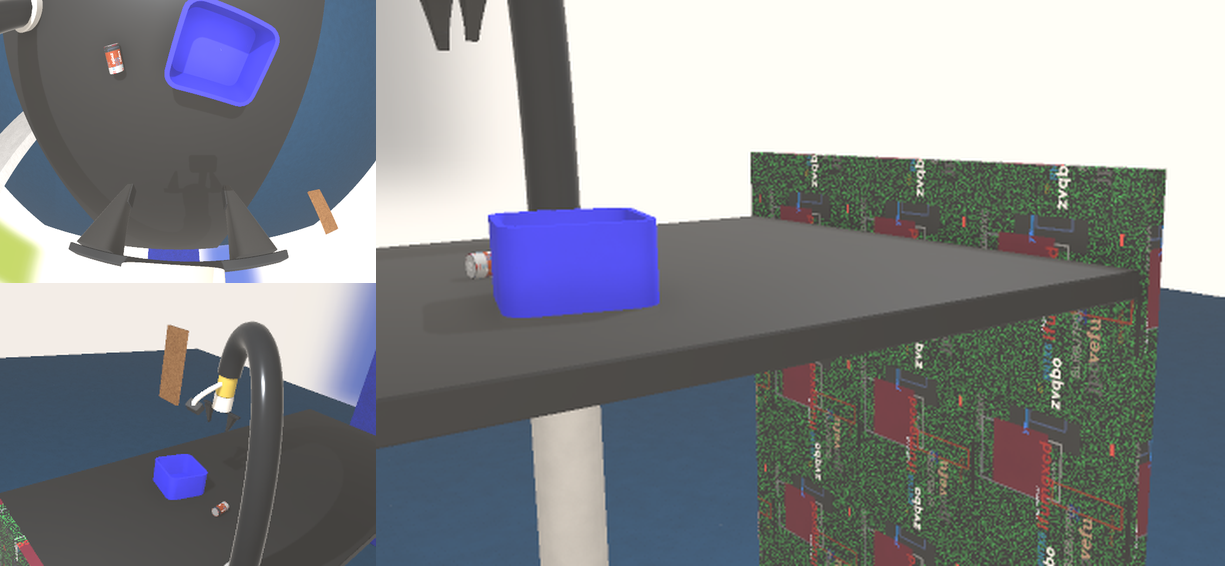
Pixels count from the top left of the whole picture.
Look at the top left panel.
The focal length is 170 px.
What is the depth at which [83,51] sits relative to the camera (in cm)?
23.1

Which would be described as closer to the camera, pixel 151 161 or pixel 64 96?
pixel 64 96

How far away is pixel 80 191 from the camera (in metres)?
0.510

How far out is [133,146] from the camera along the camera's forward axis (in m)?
0.379

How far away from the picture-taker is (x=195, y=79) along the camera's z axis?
0.263m

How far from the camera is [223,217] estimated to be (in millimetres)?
654

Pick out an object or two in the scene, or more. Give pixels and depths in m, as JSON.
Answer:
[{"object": "battery", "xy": [114, 58], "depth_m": 0.229}, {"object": "bin", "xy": [220, 52], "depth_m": 0.251}]

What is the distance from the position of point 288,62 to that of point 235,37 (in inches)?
4.80

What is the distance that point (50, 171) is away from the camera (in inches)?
68.10

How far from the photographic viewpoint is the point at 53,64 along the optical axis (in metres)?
0.234

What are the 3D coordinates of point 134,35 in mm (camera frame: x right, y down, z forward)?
(-90, -176, 228)

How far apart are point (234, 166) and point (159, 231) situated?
22.04 inches

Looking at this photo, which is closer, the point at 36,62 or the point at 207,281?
the point at 207,281

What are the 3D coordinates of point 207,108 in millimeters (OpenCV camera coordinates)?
(38, -66, 324)

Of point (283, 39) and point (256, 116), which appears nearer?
point (283, 39)

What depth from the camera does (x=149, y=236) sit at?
0.799 m

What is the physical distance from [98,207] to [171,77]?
2.028 ft

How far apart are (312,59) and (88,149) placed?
57.4 cm
